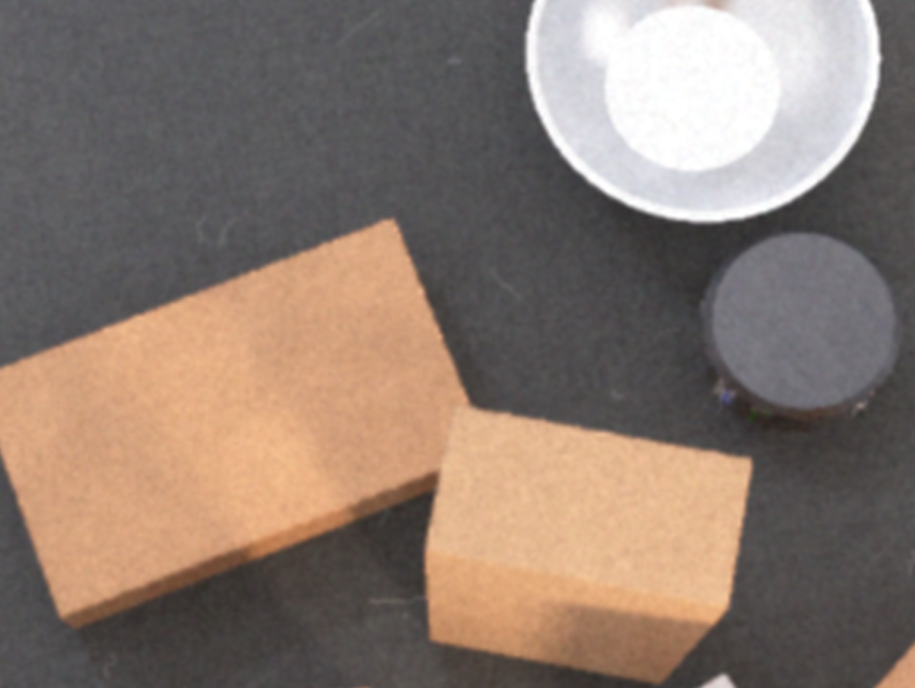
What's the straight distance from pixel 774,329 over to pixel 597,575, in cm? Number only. 27.1
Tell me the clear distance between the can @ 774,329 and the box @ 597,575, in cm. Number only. 7.2
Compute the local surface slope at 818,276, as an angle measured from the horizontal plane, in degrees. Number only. 0
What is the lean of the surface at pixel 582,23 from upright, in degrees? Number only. 45
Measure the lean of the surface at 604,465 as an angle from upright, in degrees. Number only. 90
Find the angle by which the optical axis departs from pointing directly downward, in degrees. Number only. 14
